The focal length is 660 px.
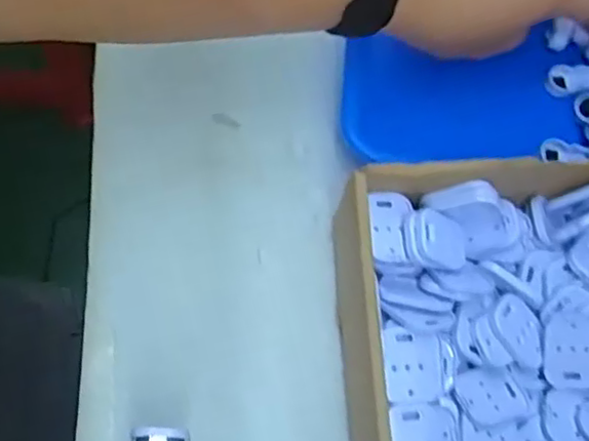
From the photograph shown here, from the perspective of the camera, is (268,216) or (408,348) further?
(268,216)

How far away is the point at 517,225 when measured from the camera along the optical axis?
1.258 feet

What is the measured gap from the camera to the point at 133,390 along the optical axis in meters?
0.355

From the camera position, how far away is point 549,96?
17.97 inches

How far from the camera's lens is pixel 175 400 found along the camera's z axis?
0.356 metres

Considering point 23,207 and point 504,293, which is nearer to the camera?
point 504,293

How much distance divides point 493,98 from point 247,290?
217 millimetres

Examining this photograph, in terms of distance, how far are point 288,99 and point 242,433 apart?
0.680 feet

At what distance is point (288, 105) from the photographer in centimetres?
42.8

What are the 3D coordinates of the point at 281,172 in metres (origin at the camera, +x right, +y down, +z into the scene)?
(-0.009, -0.030, 0.414)

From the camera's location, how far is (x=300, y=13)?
0.354m

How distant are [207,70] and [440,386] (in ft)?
0.777

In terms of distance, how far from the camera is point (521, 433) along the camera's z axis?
370mm

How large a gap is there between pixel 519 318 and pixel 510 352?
2.0cm

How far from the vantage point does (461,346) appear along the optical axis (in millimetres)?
367

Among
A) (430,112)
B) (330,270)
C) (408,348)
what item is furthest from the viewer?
(430,112)

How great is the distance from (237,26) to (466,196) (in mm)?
153

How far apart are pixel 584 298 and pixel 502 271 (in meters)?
0.044

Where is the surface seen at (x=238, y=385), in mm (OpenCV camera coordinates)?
(-32, 91, 363)

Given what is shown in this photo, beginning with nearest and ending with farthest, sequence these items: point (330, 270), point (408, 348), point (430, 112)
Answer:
1. point (408, 348)
2. point (330, 270)
3. point (430, 112)

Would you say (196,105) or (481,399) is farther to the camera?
(196,105)

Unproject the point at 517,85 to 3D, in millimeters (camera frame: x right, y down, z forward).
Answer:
(147, -90, 463)

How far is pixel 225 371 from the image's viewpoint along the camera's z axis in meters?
0.364
